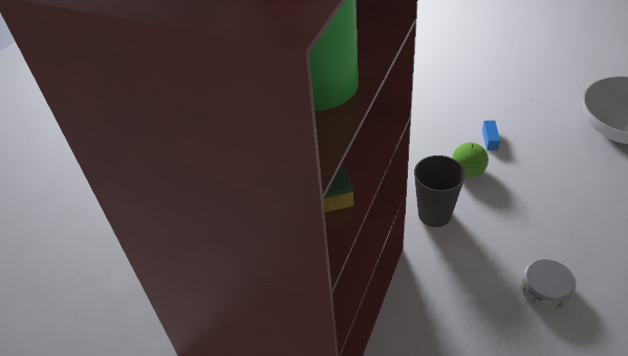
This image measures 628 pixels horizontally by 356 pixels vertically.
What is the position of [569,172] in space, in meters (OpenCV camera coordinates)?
(0.519, -0.011, 1.176)

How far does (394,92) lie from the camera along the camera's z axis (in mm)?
828

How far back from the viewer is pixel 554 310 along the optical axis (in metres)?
0.961

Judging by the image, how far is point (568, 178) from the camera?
3.826 feet

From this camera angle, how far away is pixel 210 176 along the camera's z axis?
57.5cm

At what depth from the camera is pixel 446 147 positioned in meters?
1.255

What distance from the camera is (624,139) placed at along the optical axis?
3.833ft

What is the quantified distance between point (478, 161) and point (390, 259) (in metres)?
0.272

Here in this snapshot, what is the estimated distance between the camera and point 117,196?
2.199ft

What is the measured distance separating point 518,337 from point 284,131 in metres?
0.639

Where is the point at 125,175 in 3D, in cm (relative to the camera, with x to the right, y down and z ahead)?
(-19.9, -0.2, 63.3)

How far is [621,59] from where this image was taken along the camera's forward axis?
1.427m

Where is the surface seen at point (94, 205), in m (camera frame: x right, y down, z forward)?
(-0.442, 0.056, 1.213)

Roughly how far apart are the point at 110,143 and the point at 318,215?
223mm

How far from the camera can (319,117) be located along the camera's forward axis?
616 mm
